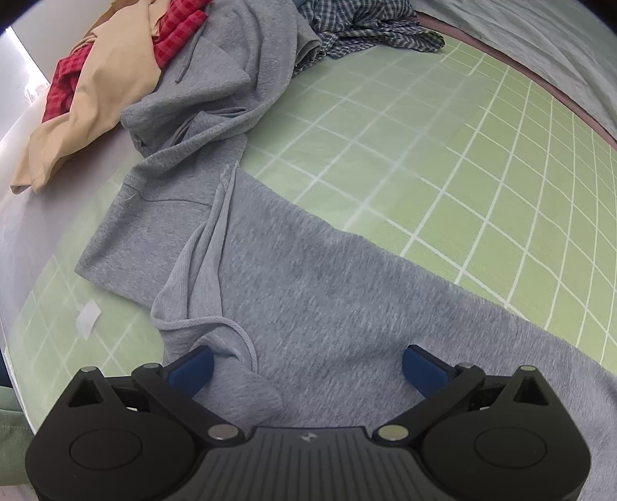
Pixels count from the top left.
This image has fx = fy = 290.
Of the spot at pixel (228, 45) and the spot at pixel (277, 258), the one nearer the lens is the spot at pixel (277, 258).
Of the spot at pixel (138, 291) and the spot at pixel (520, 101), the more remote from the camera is the spot at pixel (520, 101).
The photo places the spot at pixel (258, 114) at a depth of nineteen centimetres.
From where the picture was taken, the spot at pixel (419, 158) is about twenty centimetres away.
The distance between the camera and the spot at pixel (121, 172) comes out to twenty-two centimetres.
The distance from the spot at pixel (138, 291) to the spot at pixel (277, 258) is ten centimetres.
